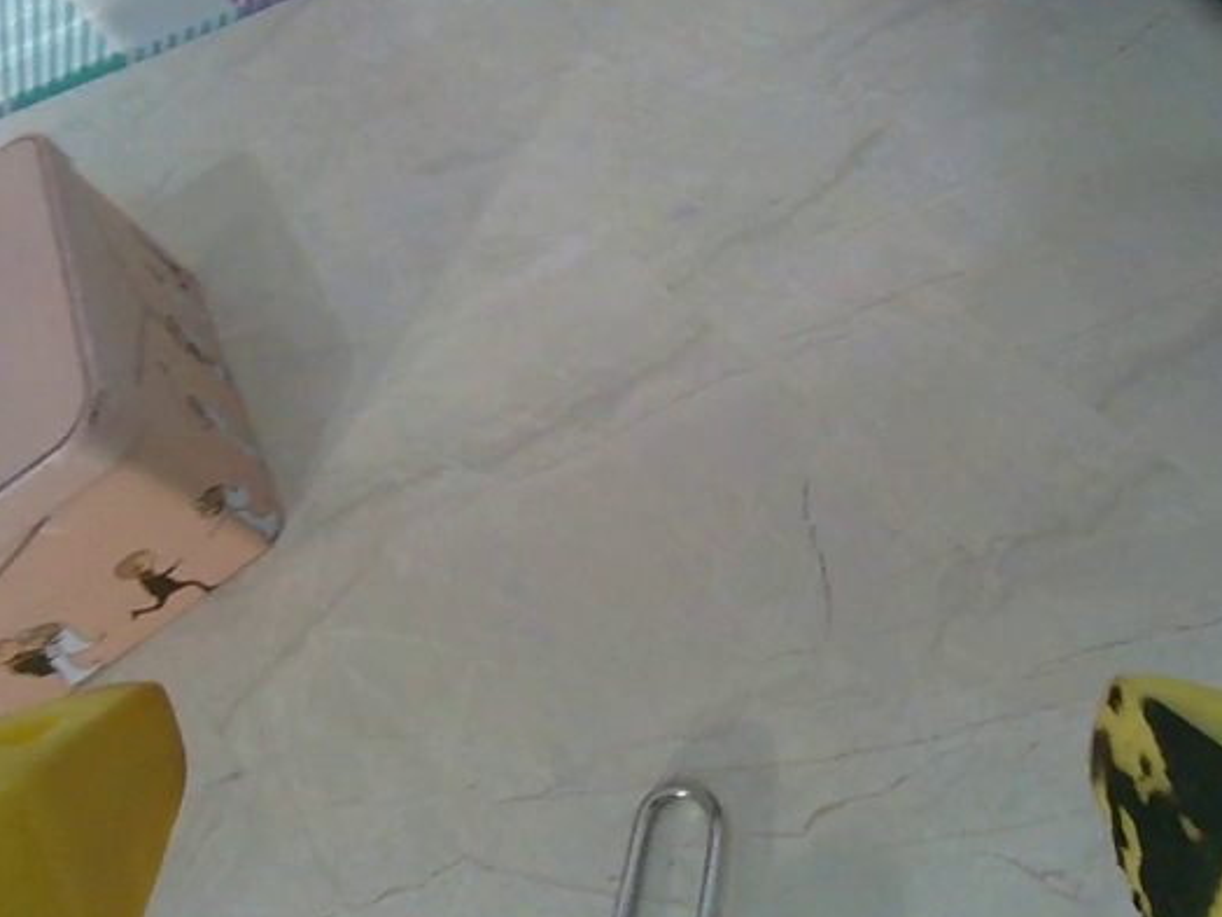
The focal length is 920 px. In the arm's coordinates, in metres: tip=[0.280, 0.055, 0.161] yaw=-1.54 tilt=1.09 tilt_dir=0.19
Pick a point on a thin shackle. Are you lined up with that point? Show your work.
Thin shackle: at (675, 873)
Going straight down, the gripper lands at: (833, 889)
Gap right in the picture ≈ -0.038 m
Gap up in the picture ≈ 0.005 m
Picture right, in the arm's axes = (cos(yaw), sin(yaw)) = (cos(-1.54), sin(-1.54)) = (0.031, -1.000)
Picture up, in the arm's axes = (-sin(yaw), cos(yaw)) = (1.000, 0.031)
Move = gap right * picture right + gap up * picture up = -0.038 * (0.031, -1.000) + 0.005 * (1.000, 0.031) = (0.004, 0.038) m
New position = tip + move = (0.280, 0.055) + (0.004, 0.038) = (0.284, 0.093) m
Length of the move = sqrt(0.004^2 + 0.038^2) = 0.038 m
Lined up (within 0.02 m)? 0.038 >= 0.02, so no
